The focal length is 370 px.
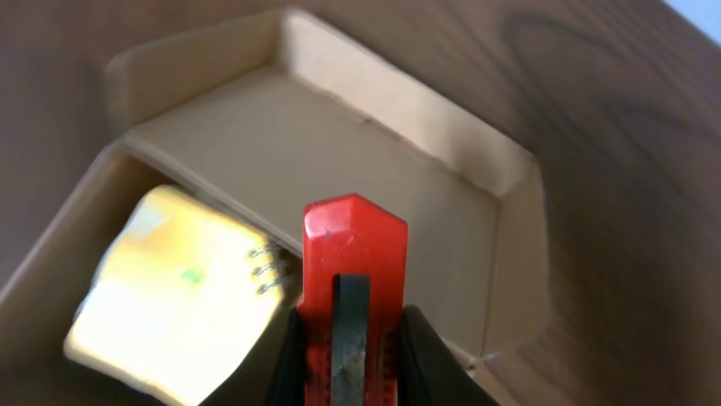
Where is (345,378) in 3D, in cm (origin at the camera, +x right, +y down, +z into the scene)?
(-0.3, 3.8, 7.8)

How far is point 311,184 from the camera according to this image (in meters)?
0.19

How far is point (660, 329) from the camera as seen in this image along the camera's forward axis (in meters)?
0.27

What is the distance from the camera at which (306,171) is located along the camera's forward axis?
196 mm

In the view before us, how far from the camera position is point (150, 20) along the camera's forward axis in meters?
0.27

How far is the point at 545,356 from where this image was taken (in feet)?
0.85

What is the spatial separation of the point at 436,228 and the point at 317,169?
0.249 ft

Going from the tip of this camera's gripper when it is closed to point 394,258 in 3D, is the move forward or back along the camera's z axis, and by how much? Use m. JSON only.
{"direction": "back", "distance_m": 0.017}

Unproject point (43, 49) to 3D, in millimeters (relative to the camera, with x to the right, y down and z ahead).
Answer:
(-228, -111, 263)

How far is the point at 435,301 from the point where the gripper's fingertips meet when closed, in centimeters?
8.9

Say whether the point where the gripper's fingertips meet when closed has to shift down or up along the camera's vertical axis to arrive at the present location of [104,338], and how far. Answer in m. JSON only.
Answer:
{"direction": "down", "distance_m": 0.024}

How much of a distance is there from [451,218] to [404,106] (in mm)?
83

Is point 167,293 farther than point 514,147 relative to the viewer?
No

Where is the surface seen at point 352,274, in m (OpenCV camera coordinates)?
(-0.001, 0.016, 0.078)

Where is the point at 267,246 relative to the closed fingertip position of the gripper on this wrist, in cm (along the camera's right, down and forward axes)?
(-4.1, -1.4, 7.5)

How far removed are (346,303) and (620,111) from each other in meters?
0.31

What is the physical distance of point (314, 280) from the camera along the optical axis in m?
0.08

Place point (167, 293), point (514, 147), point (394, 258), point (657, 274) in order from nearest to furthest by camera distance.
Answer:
point (394, 258), point (167, 293), point (514, 147), point (657, 274)

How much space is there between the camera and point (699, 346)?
26.9 centimetres

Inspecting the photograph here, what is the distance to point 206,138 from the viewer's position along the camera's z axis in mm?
181

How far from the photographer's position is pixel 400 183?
0.737 ft

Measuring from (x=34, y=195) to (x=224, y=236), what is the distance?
0.606 ft

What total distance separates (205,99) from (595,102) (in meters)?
0.28

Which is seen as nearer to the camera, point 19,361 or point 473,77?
point 19,361

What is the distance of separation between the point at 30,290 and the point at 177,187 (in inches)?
2.97

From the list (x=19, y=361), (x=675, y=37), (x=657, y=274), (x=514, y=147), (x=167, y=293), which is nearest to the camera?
(x=167, y=293)

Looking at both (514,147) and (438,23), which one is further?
(438,23)
